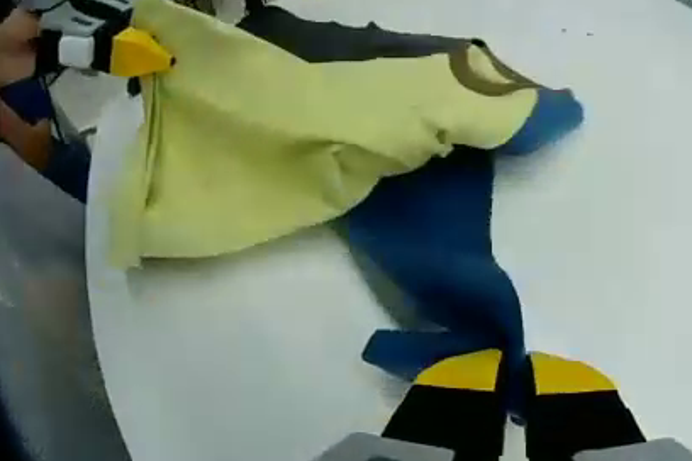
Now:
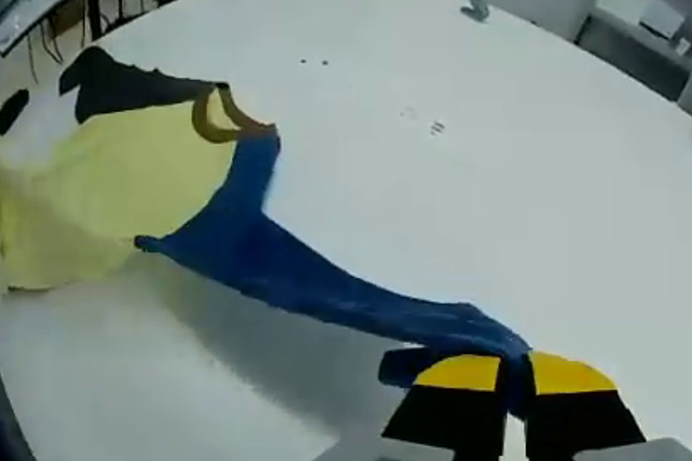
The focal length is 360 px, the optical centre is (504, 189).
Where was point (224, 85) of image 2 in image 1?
[480, 42]
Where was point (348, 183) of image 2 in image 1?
[679, 163]
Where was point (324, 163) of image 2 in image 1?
[646, 139]
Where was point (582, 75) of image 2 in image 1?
out of view
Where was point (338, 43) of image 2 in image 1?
[586, 17]
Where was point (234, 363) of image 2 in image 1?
hidden
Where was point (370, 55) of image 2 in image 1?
[627, 32]
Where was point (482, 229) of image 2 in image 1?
out of view
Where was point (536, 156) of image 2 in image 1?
out of view
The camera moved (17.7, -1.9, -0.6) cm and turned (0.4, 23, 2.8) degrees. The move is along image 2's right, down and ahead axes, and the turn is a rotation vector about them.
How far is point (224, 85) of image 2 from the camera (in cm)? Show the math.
In image 1: (480, 42)
Lens distortion: too large to triangulate
Estimated depth ≈ 33.8 cm
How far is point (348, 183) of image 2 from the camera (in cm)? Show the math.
In image 1: (679, 163)
Lens distortion: too large to triangulate
Estimated depth ≈ 32.4 cm
